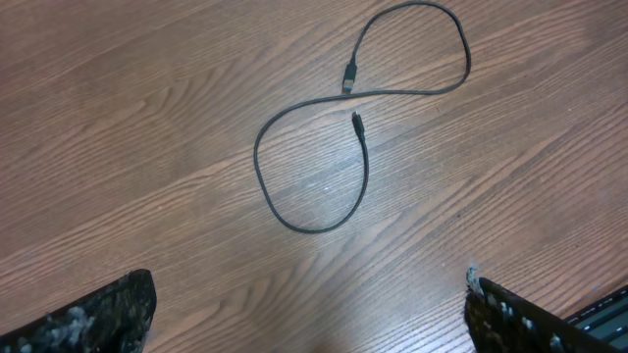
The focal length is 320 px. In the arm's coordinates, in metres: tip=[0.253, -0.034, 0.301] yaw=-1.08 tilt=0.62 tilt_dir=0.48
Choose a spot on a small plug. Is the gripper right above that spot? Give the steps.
Small plug: at (351, 68)
Where the gripper would land: (311, 244)
Gap right in the picture: about 0.053 m
Gap up in the picture: about 0.233 m
Picture right, in the arm's axes = (cos(yaw), sin(yaw)) = (cos(-1.08), sin(-1.08)) = (0.471, -0.882)
Picture up, in the arm's axes = (-sin(yaw), cos(yaw)) = (0.882, 0.471)
Move = gap right * picture right + gap up * picture up = 0.053 * (0.471, -0.882) + 0.233 * (0.882, 0.471) = (0.230, 0.063) m
Target = tip + move = (0.253, -0.034) + (0.230, 0.063) = (0.483, 0.029) m
Length of the move = sqrt(0.230^2 + 0.063^2) = 0.238 m
Lined up (within 0.02 m)? 0.238 >= 0.02, so no
